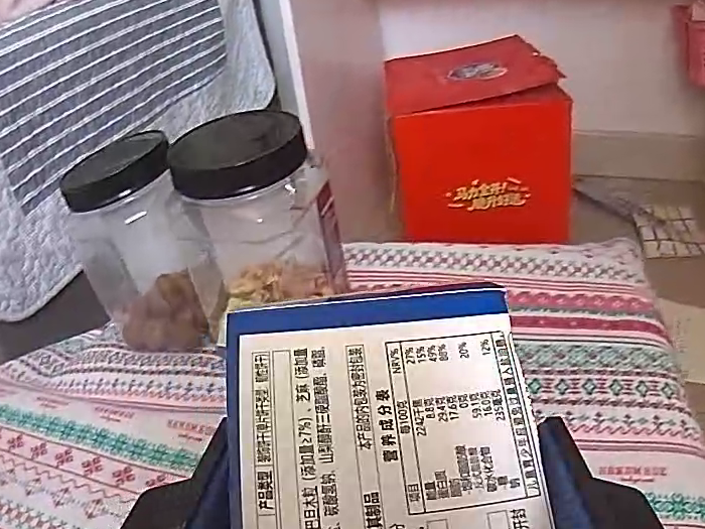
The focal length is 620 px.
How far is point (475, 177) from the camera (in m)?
0.883
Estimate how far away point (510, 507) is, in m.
0.100
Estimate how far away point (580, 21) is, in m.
1.074
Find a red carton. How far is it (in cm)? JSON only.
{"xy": [482, 114], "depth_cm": 82.5}
